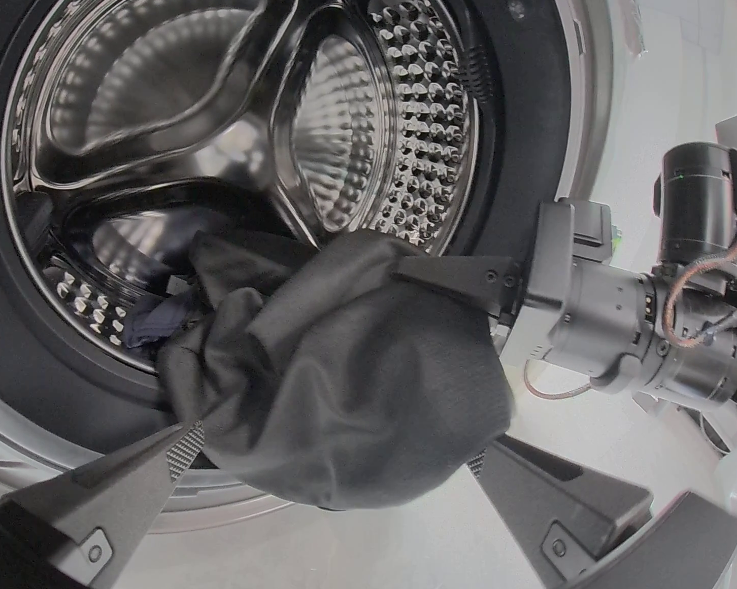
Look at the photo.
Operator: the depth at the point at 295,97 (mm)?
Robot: ~258 millimeters
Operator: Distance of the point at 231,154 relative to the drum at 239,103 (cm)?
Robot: ~5.7 centimeters
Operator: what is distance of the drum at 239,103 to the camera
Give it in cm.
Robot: ~21.7 centimeters
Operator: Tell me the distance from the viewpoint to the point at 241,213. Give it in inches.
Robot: ~11.9 inches
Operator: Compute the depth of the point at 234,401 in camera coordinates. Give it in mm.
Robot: ~108 millimeters
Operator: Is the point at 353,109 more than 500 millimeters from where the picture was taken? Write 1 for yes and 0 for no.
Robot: 0
